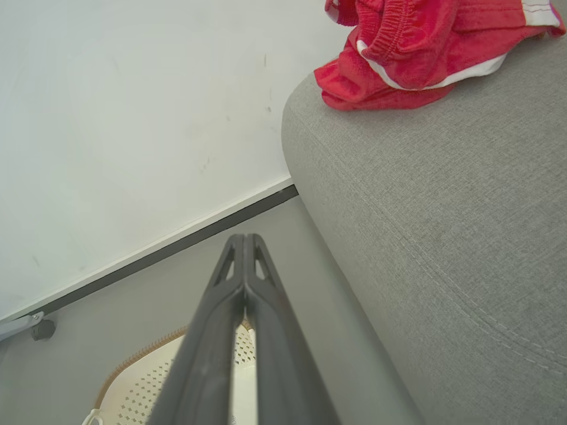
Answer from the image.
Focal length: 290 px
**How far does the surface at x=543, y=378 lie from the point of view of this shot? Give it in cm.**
Depth: 15.2 cm.

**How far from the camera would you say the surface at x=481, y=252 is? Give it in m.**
Approximately 0.191 m.

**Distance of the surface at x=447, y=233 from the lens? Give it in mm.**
It's about 210 mm away.

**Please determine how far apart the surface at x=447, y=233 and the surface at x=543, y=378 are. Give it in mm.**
The distance is about 98 mm.

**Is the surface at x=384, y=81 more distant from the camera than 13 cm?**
yep

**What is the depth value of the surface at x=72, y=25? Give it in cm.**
The depth is 47.9 cm.

